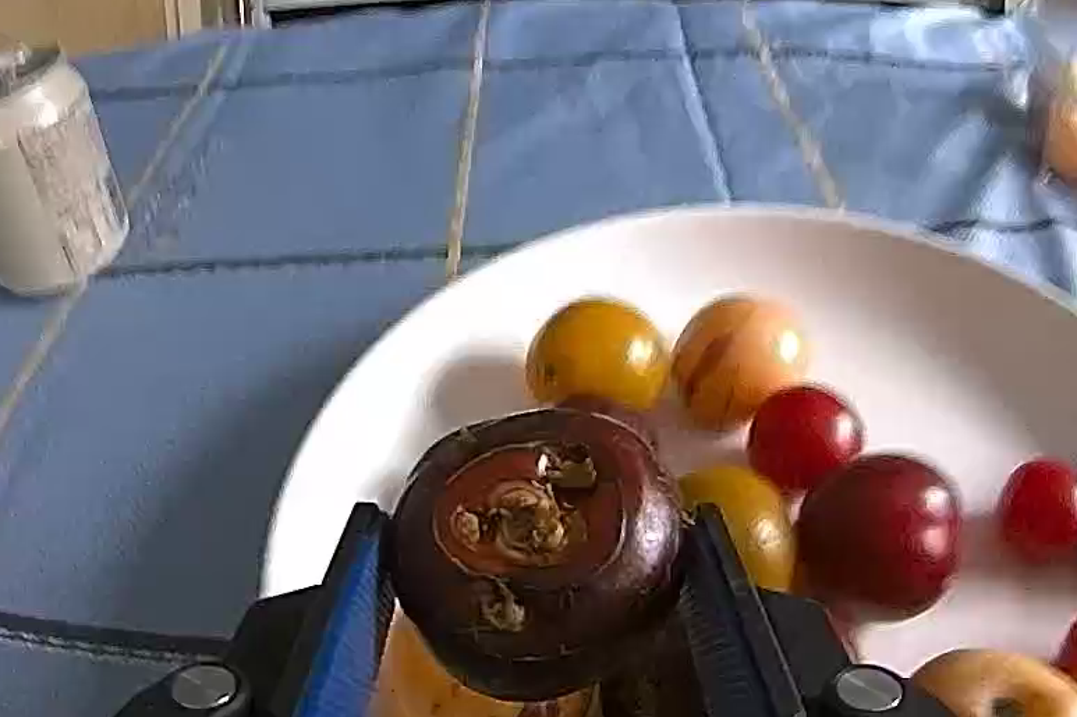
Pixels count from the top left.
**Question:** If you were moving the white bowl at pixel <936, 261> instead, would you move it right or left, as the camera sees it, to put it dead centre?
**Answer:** Left

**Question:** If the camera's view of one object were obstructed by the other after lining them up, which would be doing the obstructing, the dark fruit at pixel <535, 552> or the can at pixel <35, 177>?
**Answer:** The dark fruit

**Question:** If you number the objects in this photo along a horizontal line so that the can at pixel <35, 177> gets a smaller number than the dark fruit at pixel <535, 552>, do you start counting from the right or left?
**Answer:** Left

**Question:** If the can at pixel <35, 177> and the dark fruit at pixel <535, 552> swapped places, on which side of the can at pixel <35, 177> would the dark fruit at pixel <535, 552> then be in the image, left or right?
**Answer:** Left

